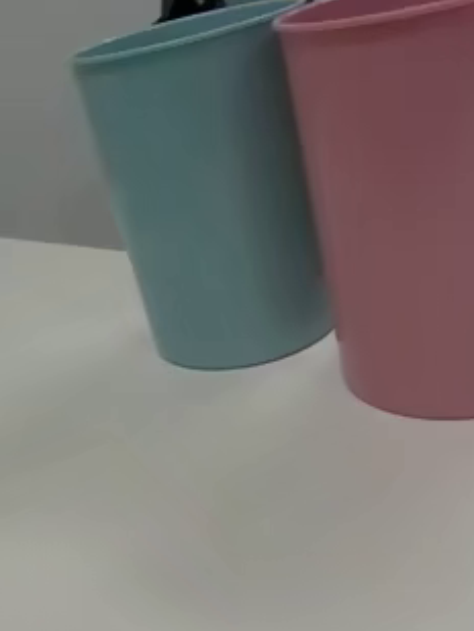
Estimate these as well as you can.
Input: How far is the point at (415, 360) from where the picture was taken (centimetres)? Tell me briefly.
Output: The distance from the camera to the point at (415, 360) is 45.7 cm.
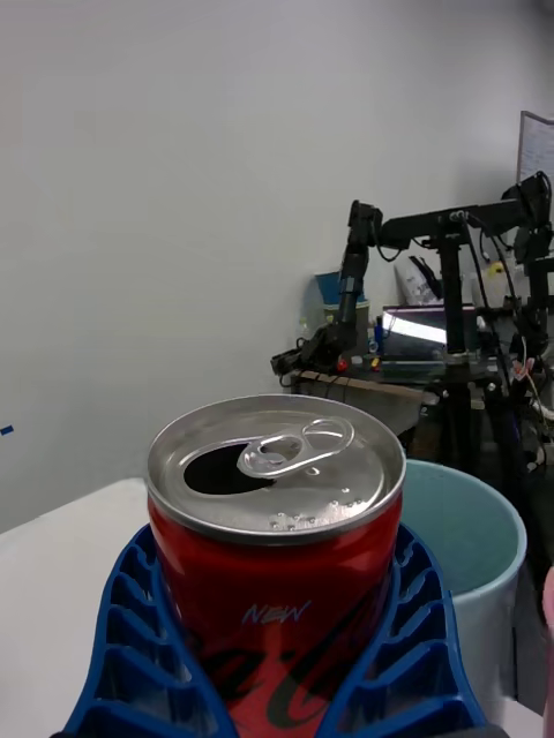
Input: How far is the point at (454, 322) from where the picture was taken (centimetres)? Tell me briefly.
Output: The distance from the camera to the point at (454, 322) is 80.6 cm.
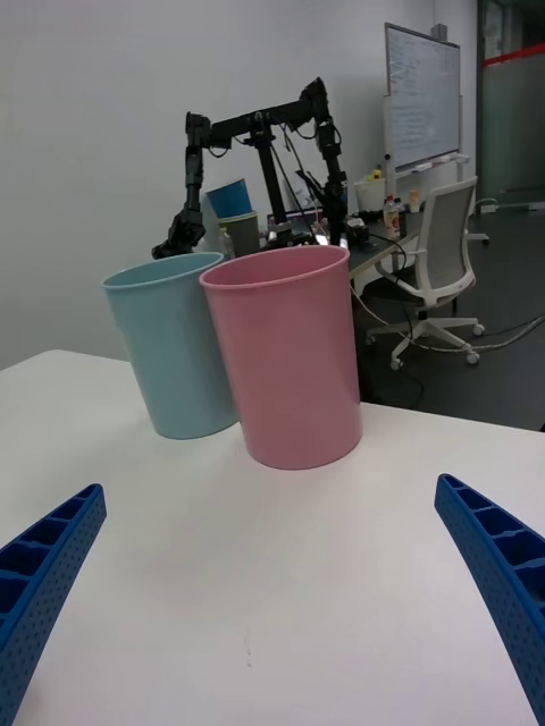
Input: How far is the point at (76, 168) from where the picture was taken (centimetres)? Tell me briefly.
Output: The distance from the camera to the point at (76, 168) is 162.0 cm.
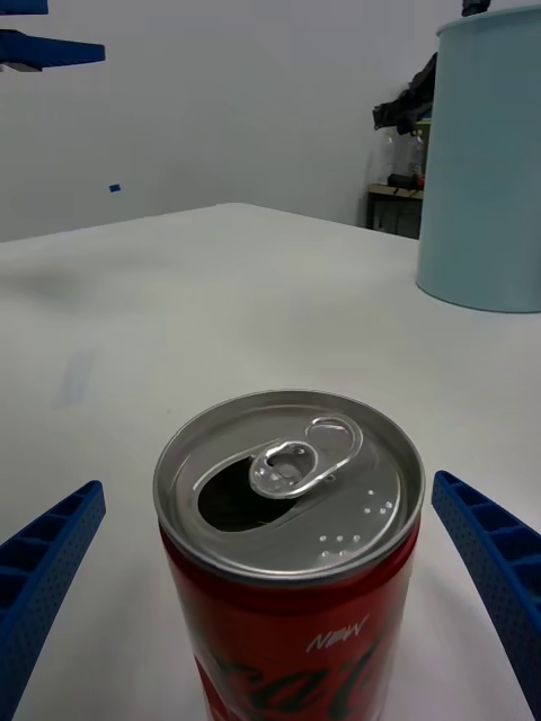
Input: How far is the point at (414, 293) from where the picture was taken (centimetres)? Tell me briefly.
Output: The distance from the camera to the point at (414, 293) is 44.3 cm.
